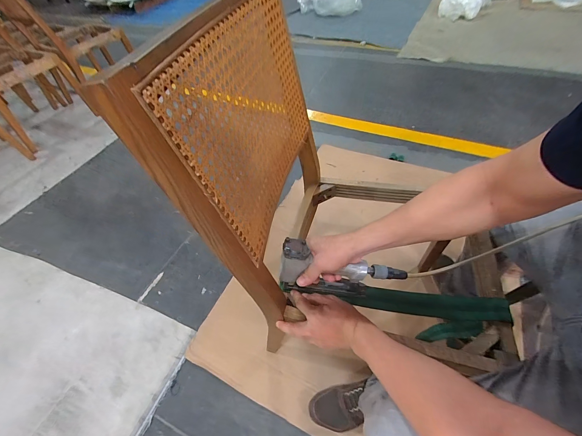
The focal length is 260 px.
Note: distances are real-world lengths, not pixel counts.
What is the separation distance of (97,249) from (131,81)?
1.265 meters

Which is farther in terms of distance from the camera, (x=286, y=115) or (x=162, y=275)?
(x=162, y=275)

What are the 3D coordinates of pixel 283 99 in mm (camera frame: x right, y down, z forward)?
(-15, -229, 498)

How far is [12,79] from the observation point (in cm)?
151.3

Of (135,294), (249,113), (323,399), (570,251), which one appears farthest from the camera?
(135,294)

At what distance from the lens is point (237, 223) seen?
351mm

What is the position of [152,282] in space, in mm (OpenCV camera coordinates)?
(-578, 268, 1074)

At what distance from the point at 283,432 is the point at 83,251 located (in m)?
1.133

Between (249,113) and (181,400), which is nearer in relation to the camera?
(249,113)

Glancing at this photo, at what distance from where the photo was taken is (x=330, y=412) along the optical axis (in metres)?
0.722

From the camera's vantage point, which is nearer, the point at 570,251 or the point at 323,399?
the point at 570,251

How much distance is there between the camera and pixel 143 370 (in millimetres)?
872

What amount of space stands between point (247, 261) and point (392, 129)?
4.880 feet

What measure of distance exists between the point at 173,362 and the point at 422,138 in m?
1.638

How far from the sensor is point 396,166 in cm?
136.8

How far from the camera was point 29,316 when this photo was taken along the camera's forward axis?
101.6 cm

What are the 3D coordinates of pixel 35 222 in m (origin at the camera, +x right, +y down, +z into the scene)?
(-1.324, 0.021, 1.340)

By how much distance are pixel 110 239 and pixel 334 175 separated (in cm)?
114.3

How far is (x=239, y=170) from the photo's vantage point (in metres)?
0.364

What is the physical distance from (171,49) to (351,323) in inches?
18.22

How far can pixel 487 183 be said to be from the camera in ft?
1.172

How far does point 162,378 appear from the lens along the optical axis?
854 millimetres

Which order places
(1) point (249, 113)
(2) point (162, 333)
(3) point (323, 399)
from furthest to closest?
(2) point (162, 333), (3) point (323, 399), (1) point (249, 113)
